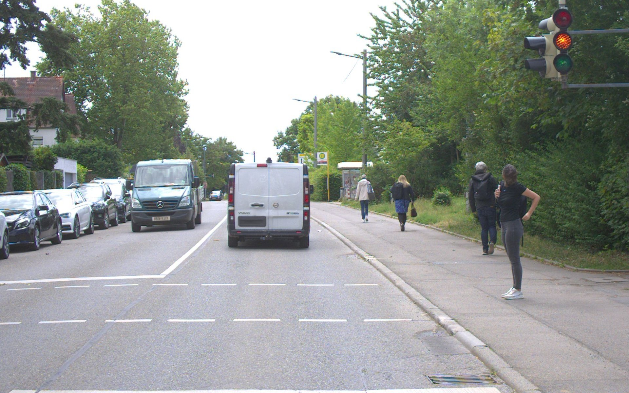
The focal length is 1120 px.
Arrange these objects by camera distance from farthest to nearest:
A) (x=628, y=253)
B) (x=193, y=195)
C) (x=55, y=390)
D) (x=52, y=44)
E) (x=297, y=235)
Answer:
(x=52, y=44)
(x=193, y=195)
(x=297, y=235)
(x=628, y=253)
(x=55, y=390)

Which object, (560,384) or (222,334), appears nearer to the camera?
(560,384)

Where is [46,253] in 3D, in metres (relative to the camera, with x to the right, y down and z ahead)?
(-6.02, 1.37, 25.38)

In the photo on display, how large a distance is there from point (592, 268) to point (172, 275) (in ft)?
21.9

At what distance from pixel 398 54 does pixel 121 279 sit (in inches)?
1921

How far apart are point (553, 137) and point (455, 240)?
339cm

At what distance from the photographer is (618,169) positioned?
65.4 feet

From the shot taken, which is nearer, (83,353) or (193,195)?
(83,353)

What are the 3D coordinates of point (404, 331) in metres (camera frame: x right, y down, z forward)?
(0.94, 1.41, 11.42)

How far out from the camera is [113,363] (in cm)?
954

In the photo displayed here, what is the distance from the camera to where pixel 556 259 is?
19746 millimetres

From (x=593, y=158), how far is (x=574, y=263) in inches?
131

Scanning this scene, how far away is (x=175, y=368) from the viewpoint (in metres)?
9.16

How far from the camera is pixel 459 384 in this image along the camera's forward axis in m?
8.52

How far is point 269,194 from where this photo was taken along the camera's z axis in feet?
79.4

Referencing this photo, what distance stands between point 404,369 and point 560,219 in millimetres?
14658

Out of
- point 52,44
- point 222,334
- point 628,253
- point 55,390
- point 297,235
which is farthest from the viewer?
point 52,44

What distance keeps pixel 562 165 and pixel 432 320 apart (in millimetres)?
9856

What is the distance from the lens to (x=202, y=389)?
835 cm

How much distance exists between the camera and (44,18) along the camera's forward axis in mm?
52791

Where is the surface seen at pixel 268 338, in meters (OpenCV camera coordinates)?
(-0.43, 1.42, 10.97)

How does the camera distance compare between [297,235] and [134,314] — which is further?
[297,235]

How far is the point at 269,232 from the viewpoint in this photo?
79.3 ft
